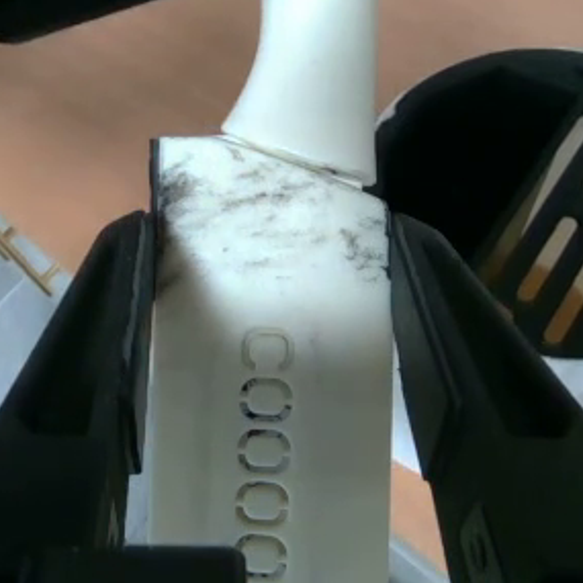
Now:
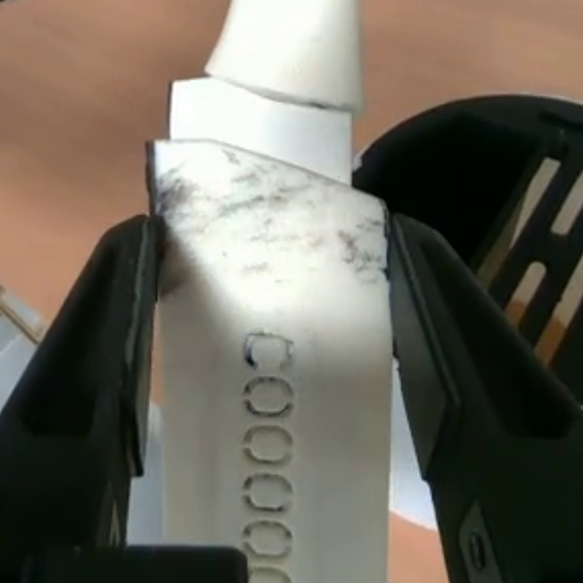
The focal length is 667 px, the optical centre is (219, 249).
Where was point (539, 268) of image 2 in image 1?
[570, 223]
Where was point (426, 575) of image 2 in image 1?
[430, 522]
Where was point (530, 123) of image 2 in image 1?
[568, 78]
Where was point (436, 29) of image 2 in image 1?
out of view
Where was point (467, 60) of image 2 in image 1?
[491, 19]
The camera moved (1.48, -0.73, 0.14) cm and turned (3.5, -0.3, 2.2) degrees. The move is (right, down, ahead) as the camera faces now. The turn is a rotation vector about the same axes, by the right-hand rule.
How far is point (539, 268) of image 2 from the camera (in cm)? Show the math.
In image 1: (570, 223)
Lens distortion: small
With the camera's turn undone = (570, 223) rotated by (-3.5, 0.3, -2.2) degrees = (574, 250)
Parallax in x = 574 - 539 = 35 px
Pixels from centre = 574 - 219 = 355 px
Depth = (focal length · move right - pixels from centre · move ahead) / parallax = (667 · 1.48 - 355 · 0.14) / 35 = (987.16 - 49.7) / 35 = 937.46 / 35 = 26.8 cm
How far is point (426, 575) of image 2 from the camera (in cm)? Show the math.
In image 1: (430, 522)
Lens distortion: small
With the camera's turn undone = (430, 522) rotated by (-3.5, 0.3, -2.2) degrees = (451, 563)
Parallax in x = 451 - 426 = 25 px
Pixels from centre = 451 - 219 = 232 px
Depth = (focal length · move right - pixels from centre · move ahead) / parallax = (667 · 1.48 - 232 · 0.14) / 25 = (987.16 - 32.48) / 25 = 954.68 / 25 = 38.2 cm
